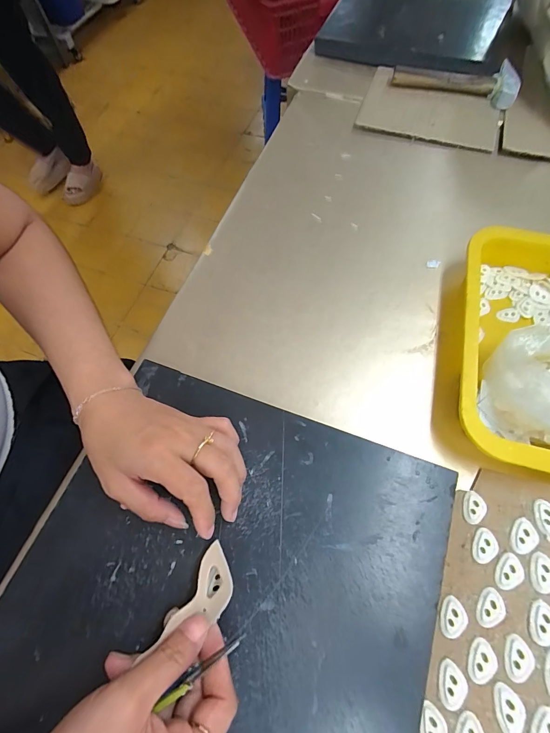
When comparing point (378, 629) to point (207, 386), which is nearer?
point (378, 629)

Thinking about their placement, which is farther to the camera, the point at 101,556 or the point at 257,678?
the point at 101,556

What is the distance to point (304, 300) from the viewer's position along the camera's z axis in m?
0.401

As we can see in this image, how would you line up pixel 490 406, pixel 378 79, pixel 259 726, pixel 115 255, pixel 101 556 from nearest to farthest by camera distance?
1. pixel 259 726
2. pixel 101 556
3. pixel 490 406
4. pixel 378 79
5. pixel 115 255

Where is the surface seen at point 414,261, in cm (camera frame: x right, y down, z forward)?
(16.9, -12.8, 41.3)

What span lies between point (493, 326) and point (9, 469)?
500mm

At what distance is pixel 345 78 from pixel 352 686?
0.758 metres

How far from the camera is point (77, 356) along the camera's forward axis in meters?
0.276

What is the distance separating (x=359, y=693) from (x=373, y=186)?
526mm

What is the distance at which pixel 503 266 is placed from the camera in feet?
1.267

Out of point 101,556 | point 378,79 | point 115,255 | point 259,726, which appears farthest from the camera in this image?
point 115,255

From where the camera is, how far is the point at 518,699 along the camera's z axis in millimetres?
223

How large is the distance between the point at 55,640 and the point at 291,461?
212mm

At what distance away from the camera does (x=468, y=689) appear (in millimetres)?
232

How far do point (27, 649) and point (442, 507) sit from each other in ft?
1.061

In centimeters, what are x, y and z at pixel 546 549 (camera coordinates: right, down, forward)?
(20.5, 13.9, 25.7)

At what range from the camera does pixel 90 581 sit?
0.847 ft

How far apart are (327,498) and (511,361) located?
8.06 inches

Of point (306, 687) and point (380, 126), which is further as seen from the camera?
point (380, 126)

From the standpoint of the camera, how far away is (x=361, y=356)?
36.5 cm

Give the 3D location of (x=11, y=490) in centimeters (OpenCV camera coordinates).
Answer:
(-23.7, 11.2, 30.5)

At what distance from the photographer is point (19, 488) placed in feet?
1.007

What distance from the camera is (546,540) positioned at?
0.852ft
